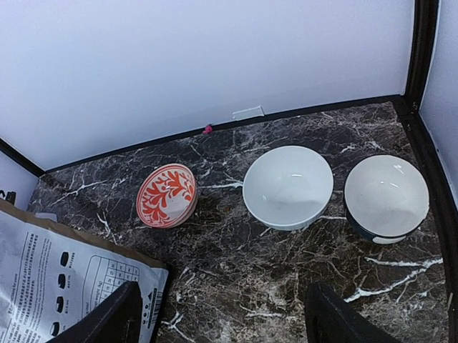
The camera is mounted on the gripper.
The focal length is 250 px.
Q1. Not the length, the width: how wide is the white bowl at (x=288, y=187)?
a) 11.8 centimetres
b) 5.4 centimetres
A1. a

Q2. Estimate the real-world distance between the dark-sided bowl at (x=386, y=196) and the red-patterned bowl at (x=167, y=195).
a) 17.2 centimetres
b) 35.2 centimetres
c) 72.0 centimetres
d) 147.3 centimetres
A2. b

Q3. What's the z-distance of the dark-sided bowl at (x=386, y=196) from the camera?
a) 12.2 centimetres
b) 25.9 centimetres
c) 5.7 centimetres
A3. b

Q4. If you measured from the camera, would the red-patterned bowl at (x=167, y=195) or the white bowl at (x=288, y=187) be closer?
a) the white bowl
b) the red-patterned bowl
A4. a

